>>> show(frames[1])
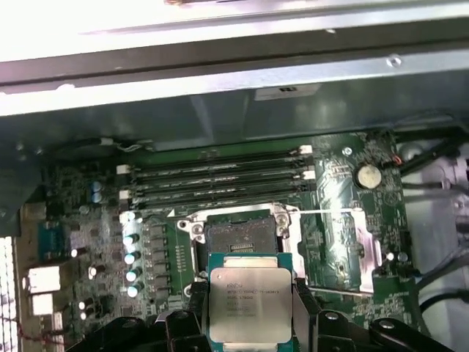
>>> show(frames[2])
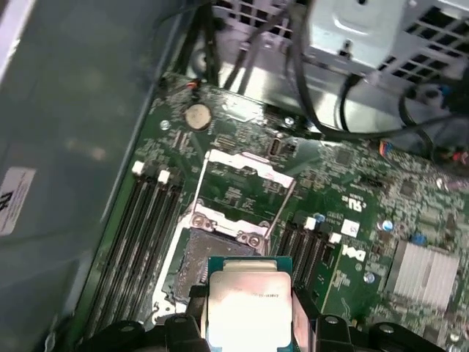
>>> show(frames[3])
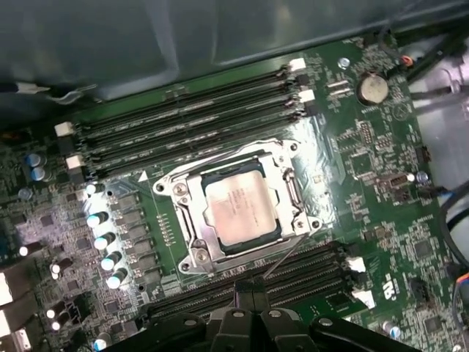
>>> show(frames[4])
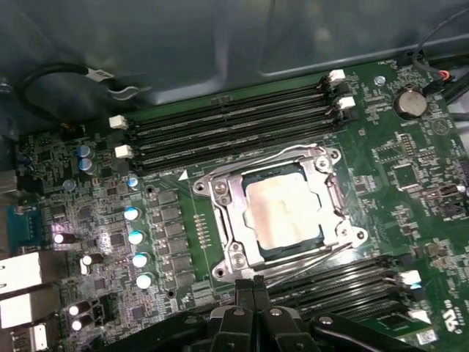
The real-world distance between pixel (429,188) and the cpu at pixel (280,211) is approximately 108 mm.
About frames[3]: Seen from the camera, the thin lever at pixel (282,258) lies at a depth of 200 mm.
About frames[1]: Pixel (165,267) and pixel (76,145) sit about 115 mm from each other.
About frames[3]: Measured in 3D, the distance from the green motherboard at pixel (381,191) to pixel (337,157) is 42 mm.
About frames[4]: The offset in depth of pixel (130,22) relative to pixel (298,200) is -52 mm.
